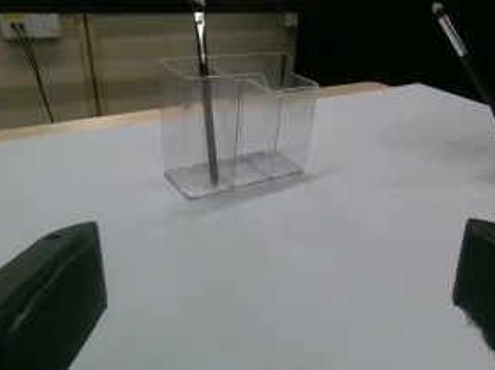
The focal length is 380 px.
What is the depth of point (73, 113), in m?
1.438
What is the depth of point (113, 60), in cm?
144.1
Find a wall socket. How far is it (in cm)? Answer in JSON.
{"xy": [39, 23], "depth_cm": 122.1}
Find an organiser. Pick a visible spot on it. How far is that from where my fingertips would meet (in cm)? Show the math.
Where the fingertips would meet: pixel (274, 236), depth ≈ 11.4 cm
Organiser: pixel (263, 97), depth ≈ 30.4 cm
Forward = object depth - fingertip depth = 30.4 - 11.4 = 19.0 cm
Right of the fingertips ≈ 0.7 cm
Down from the fingertips ≈ -9.8 cm
Straight-line distance = √(forward² + right² + down²) = √(19.0² + 0.7² + (-9.8)²) = 21.4 cm
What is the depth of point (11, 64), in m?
1.240
